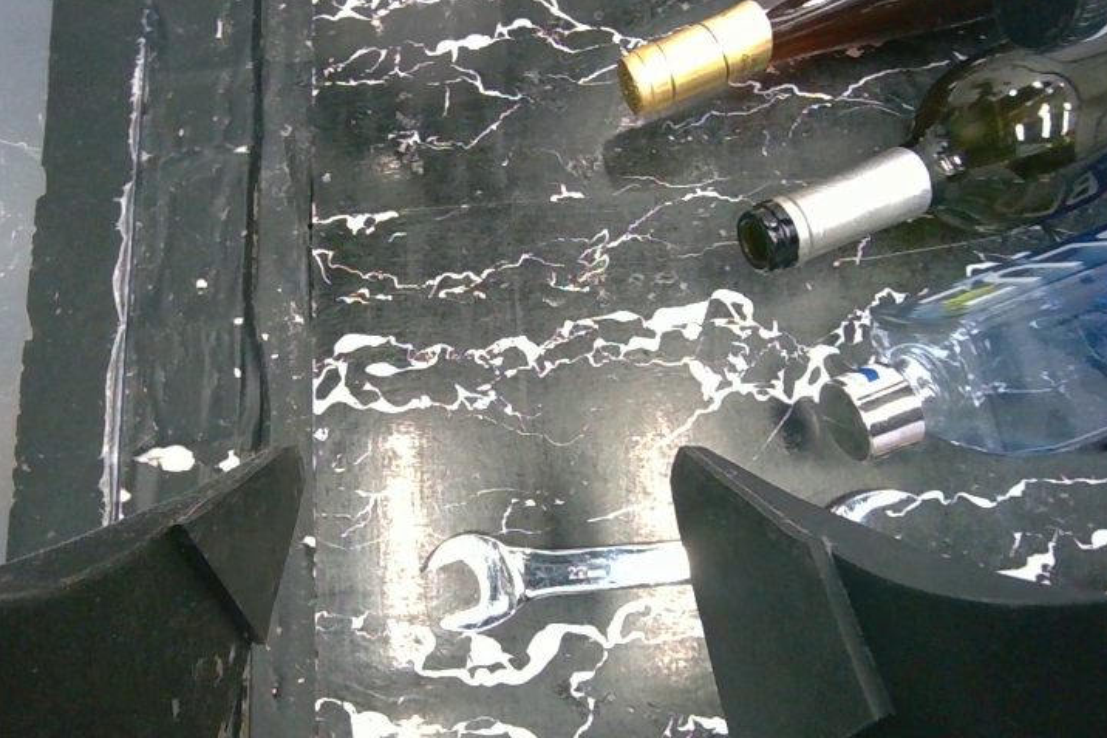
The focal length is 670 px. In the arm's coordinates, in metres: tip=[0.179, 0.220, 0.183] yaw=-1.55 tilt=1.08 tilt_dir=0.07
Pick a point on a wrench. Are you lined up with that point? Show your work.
Wrench: pixel (523, 574)
Going straight down, the gripper lands at: (513, 489)
Gap right in the image ≈ 0.003 m
Gap up in the image ≈ -0.038 m
Image right, in the arm's axes = (cos(yaw), sin(yaw)) = (cos(-1.55), sin(-1.55)) = (0.021, -1.000)
Image up, in the arm's axes = (-sin(yaw), cos(yaw)) = (1.000, 0.021)
Move = gap right × image right + gap up × image up = 0.003 × (0.021, -1.000) + (-0.038) × (1.000, 0.021) = (-0.038, -0.004) m
New position = tip + move = (0.179, 0.220) + (-0.038, -0.004) = (0.141, 0.216) m
Length of the move = √((-0.038)² + (-0.004)²) = 0.038 m
Lined up (within 0.02 m)? 0.038 ≥ 0.02, so no
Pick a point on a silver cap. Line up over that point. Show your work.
Silver cap: pixel (872, 416)
Going straight down, the gripper lands at: (513, 489)
Gap right in the image ≈ 0.133 m
Gap up in the image ≈ 0.022 m
Image right, in the arm's axes = (cos(yaw), sin(yaw)) = (cos(-1.55), sin(-1.55)) = (0.021, -1.000)
Image up, in the arm's axes = (-sin(yaw), cos(yaw)) = (1.000, 0.021)
Move = gap right × image right + gap up × image up = 0.133 × (0.021, -1.000) + 0.022 × (1.000, 0.021) = (0.025, -0.133) m
New position = tip + move = (0.179, 0.220) + (0.025, -0.133) = (0.204, 0.087) m
Length of the move = √(0.025² + (-0.133)²) = 0.135 m
Lined up before the move (within 0.02 m)? 0.135 ≥ 0.02, so no
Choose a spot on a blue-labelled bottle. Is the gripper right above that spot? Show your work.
Blue-labelled bottle: pixel (1005, 373)
Going straight down, the gripper lands at: (513, 489)
Gap right in the image ≈ 0.173 m
Gap up in the image ≈ 0.034 m
Image right, in the arm's axes = (cos(yaw), sin(yaw)) = (cos(-1.55), sin(-1.55)) = (0.021, -1.000)
Image up, in the arm's axes = (-sin(yaw), cos(yaw)) = (1.000, 0.021)
Move = gap right × image right + gap up × image up = 0.173 × (0.021, -1.000) + 0.034 × (1.000, 0.021) = (0.038, -0.172) m
New position = tip + move = (0.179, 0.220) + (0.038, -0.172) = (0.217, 0.048) m
Length of the move = √(0.038² + (-0.172)²) = 0.176 m
Lined up (within 0.02 m)? 0.176 ≥ 0.02, so no
